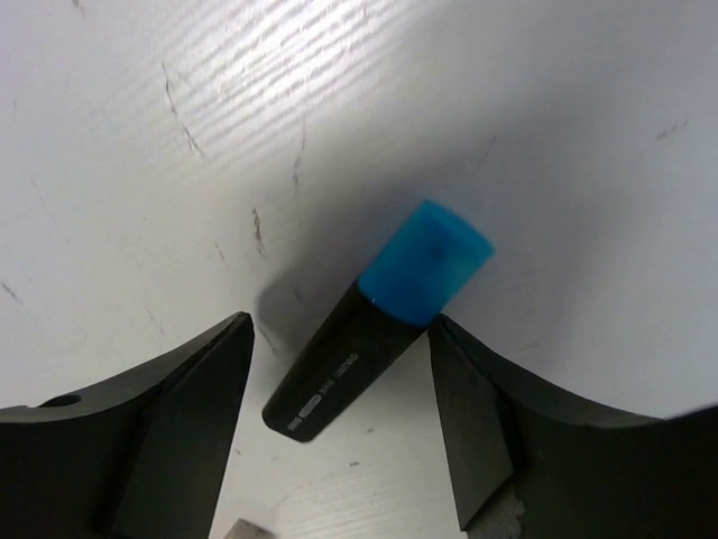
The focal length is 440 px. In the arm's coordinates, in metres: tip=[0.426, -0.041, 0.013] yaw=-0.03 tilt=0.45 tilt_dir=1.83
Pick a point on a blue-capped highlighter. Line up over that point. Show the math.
Blue-capped highlighter: pixel (370, 338)
Going straight down, the gripper lands at: (340, 325)
Offset right in the picture ≈ 0.011 m
Offset up in the picture ≈ 0.003 m
Picture right, in the arm's axes = (cos(yaw), sin(yaw)) = (cos(-0.03), sin(-0.03)) = (1.000, -0.030)
Picture up, in the arm's axes = (-sin(yaw), cos(yaw)) = (0.030, 1.000)
Move = offset right × picture right + offset up × picture up = 0.011 × (1.000, -0.030) + 0.003 × (0.030, 1.000) = (0.011, 0.003) m
Goal = tip + move = (0.426, -0.041) + (0.011, 0.003) = (0.437, -0.038) m
Distance to move = √(0.011² + 0.003²) = 0.011 m
Lined up before moving (within 0.02 m)? 0.011 < 0.02, so yes
